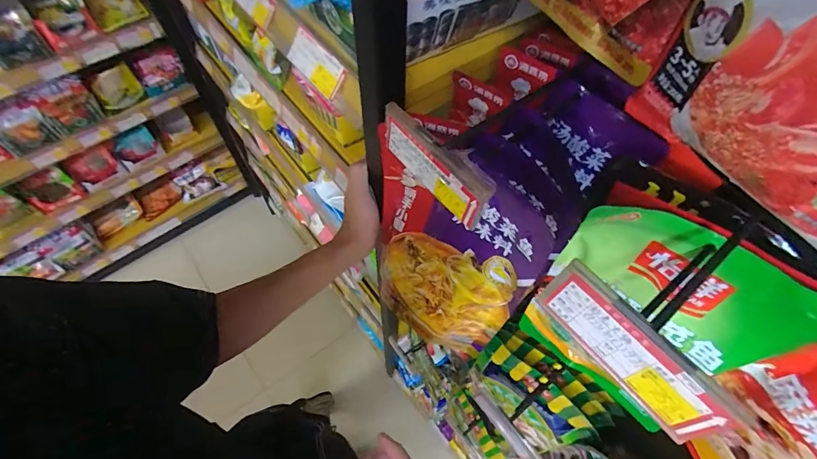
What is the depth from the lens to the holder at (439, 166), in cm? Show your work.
Opposite edges: (385, 107), (487, 203)
True size across the line of sight ≈ 9.9 cm
Size in pixels = √((487 − 385)² + (203 − 107)²) = 140 px
Focal length ≈ 390 px
Depth = focal length × true size ÷ size in pixels = 390 × 9.9 ÷ 140 = 27.6 cm
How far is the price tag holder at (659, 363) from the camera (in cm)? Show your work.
Opposite edges: (550, 282), (720, 433)
True size across the line of sight ≈ 12.0 cm
Size in pixels = √((720 − 550)² + (433 − 282)²) = 227 px
Depth = focal length × true size ÷ size in pixels = 390 × 12.0 ÷ 227 = 20.6 cm
